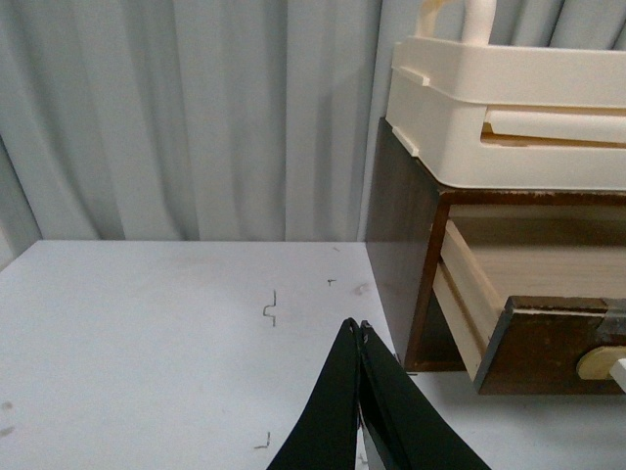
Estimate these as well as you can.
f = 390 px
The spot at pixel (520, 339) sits 216mm from the camera.
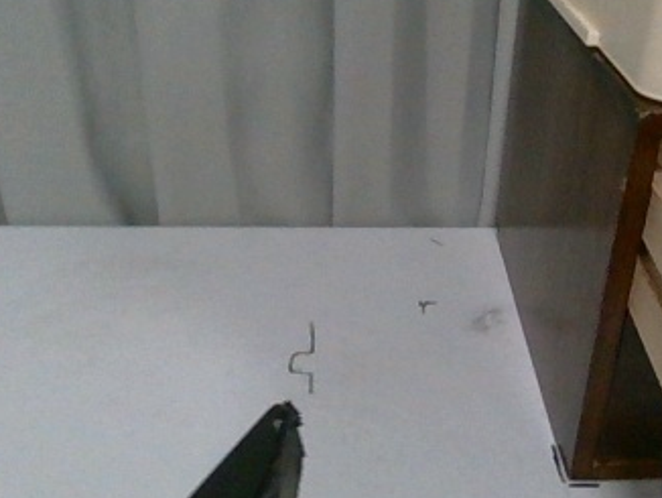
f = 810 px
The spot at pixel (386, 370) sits 516mm from the camera.
